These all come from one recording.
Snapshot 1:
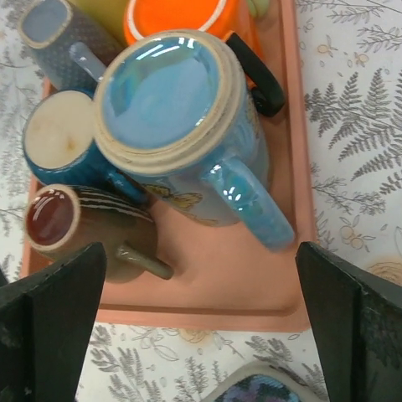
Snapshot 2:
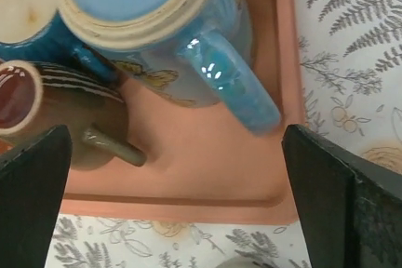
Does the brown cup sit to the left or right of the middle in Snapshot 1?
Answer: Left.
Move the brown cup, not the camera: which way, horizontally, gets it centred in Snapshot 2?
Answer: Right.
